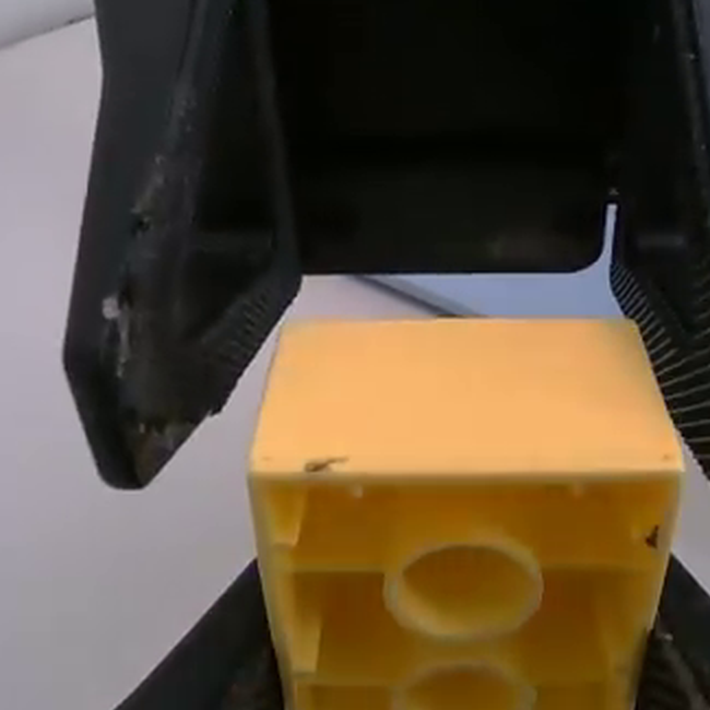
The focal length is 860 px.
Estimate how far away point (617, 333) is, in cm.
8.0
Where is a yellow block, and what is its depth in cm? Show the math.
Location: (470, 396)
Edges: (256, 552), (669, 552)
Size in pixels = 669 - 256 = 413 px
Actual size ≈ 3.3 cm
Distance from the camera = focal length × actual size / size in pixels = 860 × 3.3 / 413 = 6.9 cm
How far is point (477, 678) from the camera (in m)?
0.077
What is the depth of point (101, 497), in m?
0.348
